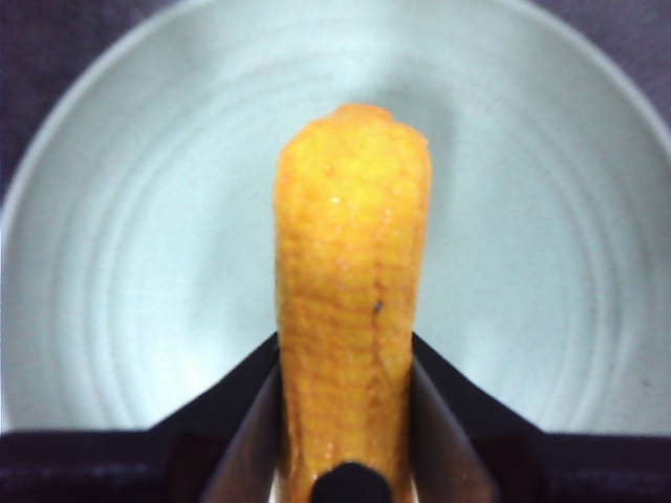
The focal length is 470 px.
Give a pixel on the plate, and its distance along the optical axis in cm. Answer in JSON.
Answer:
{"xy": [127, 232], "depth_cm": 14.6}

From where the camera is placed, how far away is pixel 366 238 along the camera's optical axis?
91mm

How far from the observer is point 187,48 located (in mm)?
132

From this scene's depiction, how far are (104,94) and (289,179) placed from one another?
0.226 ft

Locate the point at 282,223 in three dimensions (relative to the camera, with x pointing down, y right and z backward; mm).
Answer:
(-5, -13, -96)

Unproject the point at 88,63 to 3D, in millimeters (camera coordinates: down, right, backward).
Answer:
(-59, -81, -150)

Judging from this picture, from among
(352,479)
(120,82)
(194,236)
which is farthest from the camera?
(194,236)

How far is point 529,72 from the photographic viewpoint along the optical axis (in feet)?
0.447

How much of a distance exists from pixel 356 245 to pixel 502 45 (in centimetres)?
8.3

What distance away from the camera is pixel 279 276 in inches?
3.88

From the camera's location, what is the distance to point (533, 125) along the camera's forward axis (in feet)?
0.469

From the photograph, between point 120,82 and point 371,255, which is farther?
point 120,82

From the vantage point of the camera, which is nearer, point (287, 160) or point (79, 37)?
point (287, 160)

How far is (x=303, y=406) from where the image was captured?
97 mm

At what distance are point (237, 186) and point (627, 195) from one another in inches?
4.61

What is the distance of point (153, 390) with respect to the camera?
15.1 cm

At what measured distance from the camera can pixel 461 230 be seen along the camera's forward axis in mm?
150

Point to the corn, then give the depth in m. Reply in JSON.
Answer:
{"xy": [351, 272], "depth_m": 0.091}

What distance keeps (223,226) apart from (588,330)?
4.72 inches
